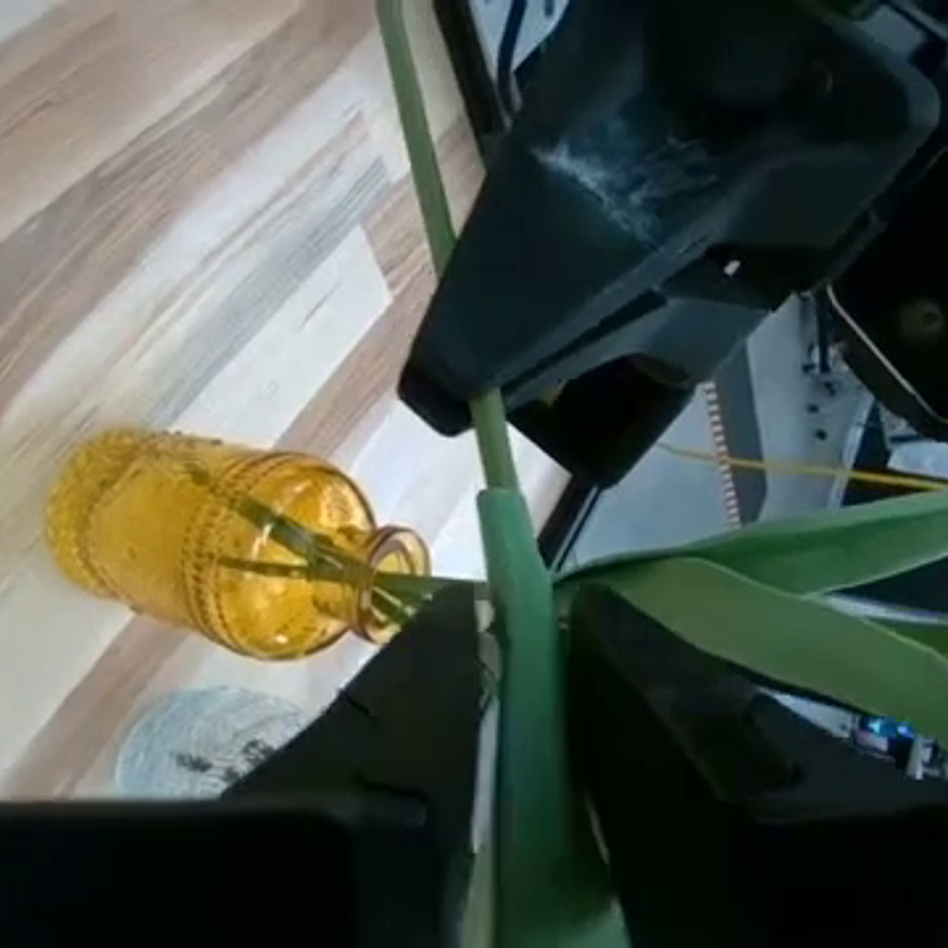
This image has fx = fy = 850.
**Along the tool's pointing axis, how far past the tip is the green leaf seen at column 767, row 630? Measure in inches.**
About 1.0 in

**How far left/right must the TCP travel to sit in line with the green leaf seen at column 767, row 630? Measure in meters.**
Right: 0.043 m

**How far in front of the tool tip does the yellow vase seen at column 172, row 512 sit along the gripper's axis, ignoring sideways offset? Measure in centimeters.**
About 14.1 cm

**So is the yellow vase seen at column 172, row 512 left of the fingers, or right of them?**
Left

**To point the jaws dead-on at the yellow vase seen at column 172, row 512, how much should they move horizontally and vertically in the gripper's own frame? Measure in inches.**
Left: 3.6 in; down: 1.7 in

